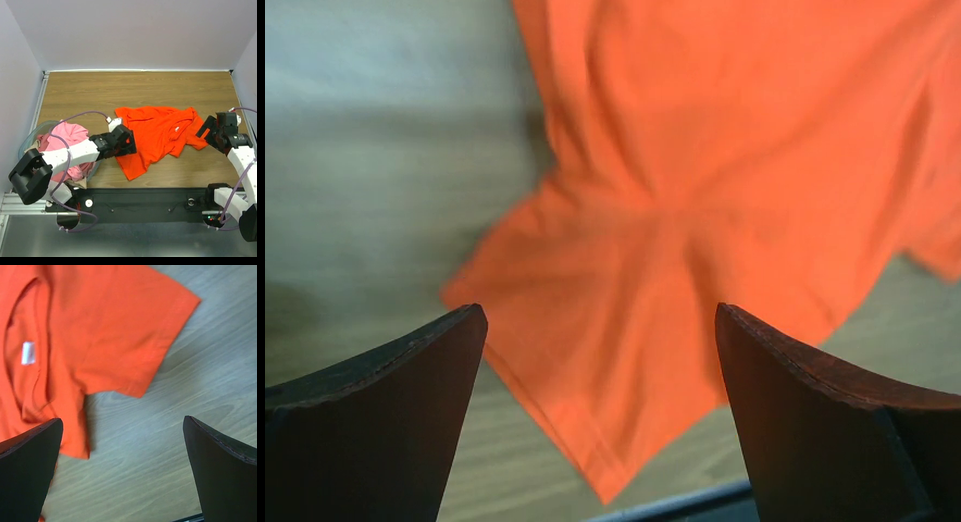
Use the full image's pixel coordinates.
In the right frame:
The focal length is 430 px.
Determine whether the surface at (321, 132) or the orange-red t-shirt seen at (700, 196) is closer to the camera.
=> The surface at (321, 132).
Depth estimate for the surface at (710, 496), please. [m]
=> Approx. 0.28 metres.
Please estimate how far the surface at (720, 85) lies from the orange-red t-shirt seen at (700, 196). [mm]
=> Approx. 50 millimetres.
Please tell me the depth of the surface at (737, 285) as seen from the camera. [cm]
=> Approx. 23 centimetres.
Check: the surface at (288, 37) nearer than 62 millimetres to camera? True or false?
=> False.
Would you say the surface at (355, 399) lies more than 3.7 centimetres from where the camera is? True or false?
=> True.
